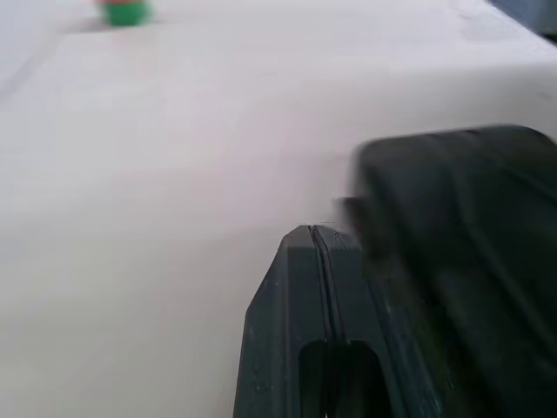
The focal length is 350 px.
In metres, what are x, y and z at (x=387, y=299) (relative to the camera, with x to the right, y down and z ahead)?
(0.020, 0.016, 0.064)

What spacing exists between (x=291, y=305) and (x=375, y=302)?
0.051ft

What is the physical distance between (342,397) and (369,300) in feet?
0.058

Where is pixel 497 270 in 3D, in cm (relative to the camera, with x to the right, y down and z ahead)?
(5.6, 1.5, 8.7)

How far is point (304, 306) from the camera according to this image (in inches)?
2.38

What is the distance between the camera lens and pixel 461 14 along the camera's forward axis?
320 millimetres

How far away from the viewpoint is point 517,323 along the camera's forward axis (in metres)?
0.078

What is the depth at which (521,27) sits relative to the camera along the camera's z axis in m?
0.295

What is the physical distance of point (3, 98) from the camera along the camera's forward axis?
245 millimetres

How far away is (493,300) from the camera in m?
0.082

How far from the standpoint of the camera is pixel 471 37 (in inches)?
11.11

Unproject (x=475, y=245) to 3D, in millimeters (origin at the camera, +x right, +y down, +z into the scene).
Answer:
(54, 9, 93)

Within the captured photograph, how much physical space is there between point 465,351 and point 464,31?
1.011 ft

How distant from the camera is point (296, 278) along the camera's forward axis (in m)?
0.065

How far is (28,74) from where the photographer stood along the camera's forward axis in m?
0.270

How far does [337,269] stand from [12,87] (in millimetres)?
303
